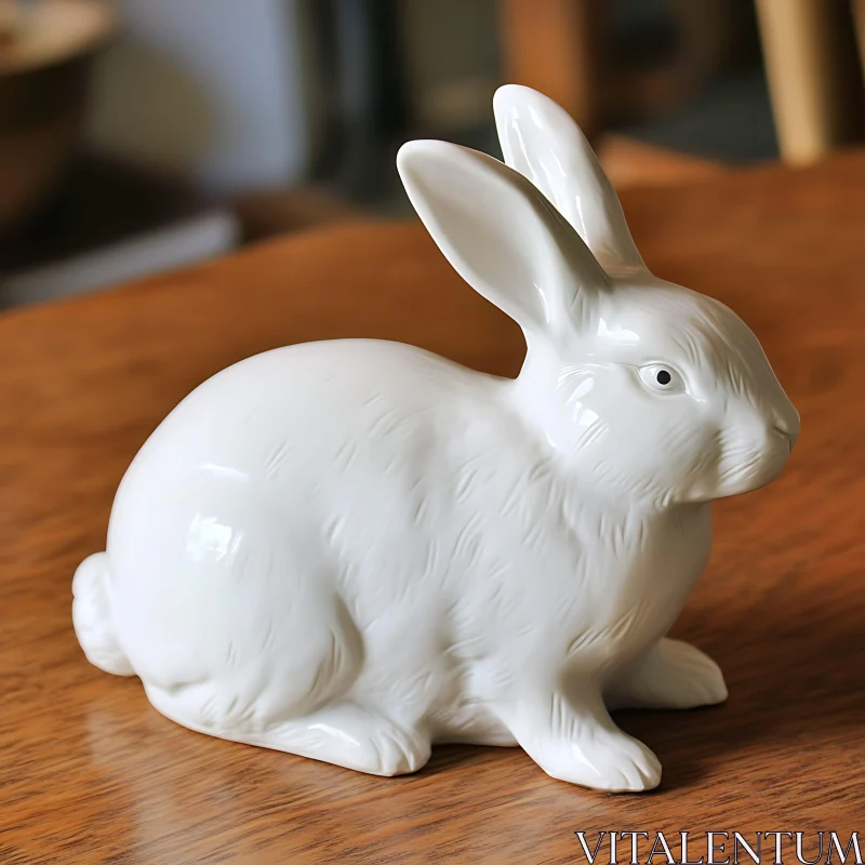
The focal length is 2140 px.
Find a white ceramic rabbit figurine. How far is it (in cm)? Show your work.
Position in the image: (452, 497)
Opposite edges: (160, 708), (717, 303)
Size in pixels = sqrt((717 - 160)**2 + (708 - 303)**2) = 689 px
Physical size ~ 15.1 cm
Depth = focal length * physical size / size in pixels = 2140 * 15.1 / 689 = 46.9 cm
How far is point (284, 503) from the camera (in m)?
0.469
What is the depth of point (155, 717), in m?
0.513
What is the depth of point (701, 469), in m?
0.459
